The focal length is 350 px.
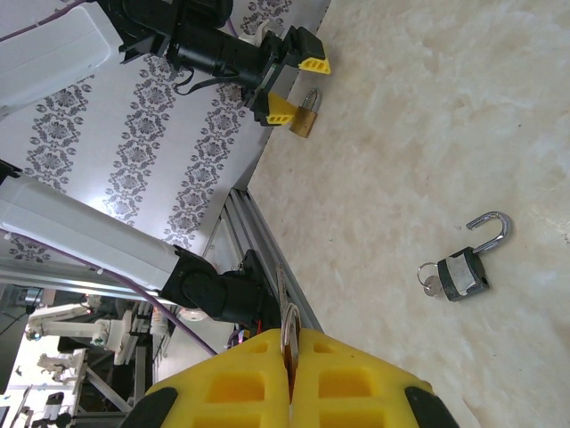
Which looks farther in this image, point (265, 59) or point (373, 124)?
point (265, 59)

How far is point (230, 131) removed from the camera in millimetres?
706

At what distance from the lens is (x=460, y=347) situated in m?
0.247

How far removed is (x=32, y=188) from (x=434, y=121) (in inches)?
15.79

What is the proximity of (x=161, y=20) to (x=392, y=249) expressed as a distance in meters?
0.354

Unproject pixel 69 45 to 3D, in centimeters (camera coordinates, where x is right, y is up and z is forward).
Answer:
(-22.5, 17.9, 36.1)

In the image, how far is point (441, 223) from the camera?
0.939 ft

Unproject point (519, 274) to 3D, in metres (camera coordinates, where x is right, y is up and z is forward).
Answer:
(0.152, -0.037, 0.225)

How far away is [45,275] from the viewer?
0.698 m

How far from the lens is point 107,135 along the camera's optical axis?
63.6cm

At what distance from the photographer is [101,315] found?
1309mm

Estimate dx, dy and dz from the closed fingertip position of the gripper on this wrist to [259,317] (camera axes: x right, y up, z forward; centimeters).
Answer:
(-3.7, -10.5, 39.7)

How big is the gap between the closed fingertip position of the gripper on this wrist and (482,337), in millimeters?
201

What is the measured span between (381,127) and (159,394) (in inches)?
14.50

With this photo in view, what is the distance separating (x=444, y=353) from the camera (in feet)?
0.841

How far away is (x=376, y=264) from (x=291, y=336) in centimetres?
27.0

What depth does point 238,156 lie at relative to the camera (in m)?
0.736

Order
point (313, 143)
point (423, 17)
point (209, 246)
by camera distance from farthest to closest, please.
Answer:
point (209, 246) > point (313, 143) > point (423, 17)

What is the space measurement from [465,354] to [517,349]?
36 mm

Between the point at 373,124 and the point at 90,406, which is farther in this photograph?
the point at 90,406

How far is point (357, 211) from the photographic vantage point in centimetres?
38.1

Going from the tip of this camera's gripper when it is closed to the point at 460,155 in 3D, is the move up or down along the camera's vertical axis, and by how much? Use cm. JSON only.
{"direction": "up", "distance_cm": 8.6}

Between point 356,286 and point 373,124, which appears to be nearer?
point 356,286

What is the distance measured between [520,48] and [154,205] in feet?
2.159

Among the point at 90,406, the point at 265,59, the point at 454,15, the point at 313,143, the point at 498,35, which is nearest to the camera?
the point at 498,35

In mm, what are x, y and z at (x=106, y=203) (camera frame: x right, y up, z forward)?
(-357, 28, 697)

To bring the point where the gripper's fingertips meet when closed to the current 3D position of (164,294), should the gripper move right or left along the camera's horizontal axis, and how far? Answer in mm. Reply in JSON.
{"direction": "left", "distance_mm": 149}
